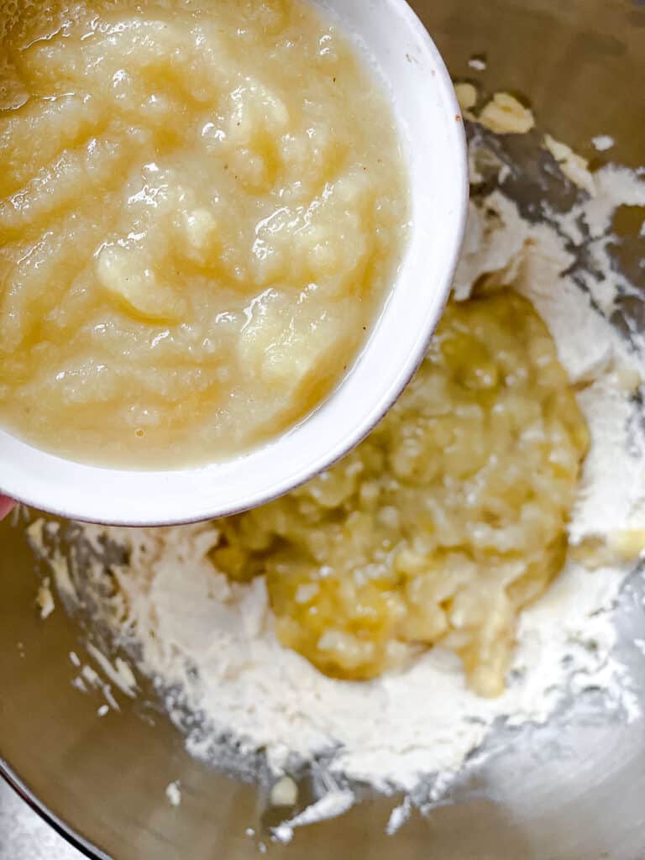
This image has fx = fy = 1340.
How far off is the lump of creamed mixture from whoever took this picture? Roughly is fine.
The z-distance from the camera to the lump of creamed mixture is 15 in.
